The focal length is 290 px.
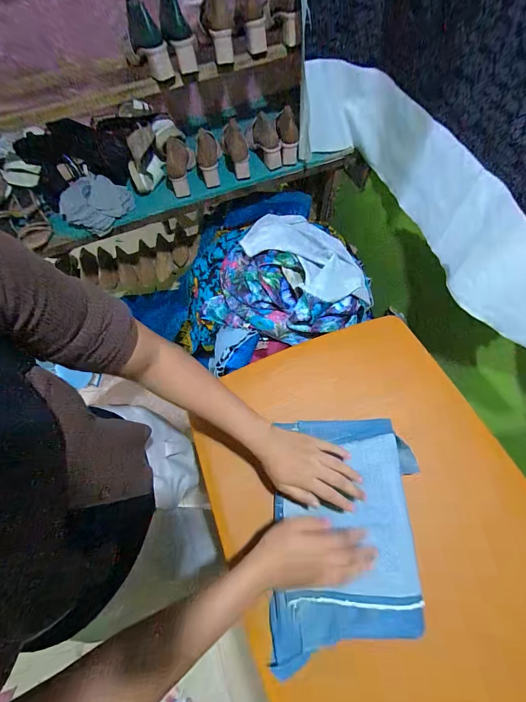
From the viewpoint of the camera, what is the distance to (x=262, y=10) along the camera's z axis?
2.569ft

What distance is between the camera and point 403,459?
0.462 m

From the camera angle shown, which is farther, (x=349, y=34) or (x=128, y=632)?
(x=349, y=34)

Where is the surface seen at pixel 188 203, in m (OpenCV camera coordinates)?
(-0.245, -0.482, 0.951)

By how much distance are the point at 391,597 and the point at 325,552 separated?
12.4 centimetres

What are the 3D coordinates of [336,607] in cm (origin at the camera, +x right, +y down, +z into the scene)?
(9.9, 34.5, 39.2)

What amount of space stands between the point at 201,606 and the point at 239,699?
927 millimetres

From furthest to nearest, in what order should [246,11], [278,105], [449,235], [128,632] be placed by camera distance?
[278,105]
[246,11]
[449,235]
[128,632]

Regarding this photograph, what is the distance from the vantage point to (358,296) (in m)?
0.663

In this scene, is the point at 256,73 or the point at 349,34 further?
the point at 256,73

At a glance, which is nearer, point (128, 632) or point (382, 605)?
point (128, 632)

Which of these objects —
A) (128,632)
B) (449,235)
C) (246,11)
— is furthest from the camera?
(246,11)

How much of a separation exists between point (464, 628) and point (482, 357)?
0.634m

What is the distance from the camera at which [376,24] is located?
30.14 inches

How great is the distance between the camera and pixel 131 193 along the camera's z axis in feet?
3.069

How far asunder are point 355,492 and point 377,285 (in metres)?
1.007

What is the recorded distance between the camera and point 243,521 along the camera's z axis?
59.4 centimetres

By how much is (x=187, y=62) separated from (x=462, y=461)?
1.290 meters

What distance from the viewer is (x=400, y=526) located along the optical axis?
16.55 inches

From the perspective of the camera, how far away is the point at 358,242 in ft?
3.789

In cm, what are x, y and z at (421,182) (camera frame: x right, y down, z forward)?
(45.8, -48.9, 84.1)

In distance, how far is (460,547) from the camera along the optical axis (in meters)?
0.723

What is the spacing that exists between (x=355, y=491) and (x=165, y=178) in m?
1.004
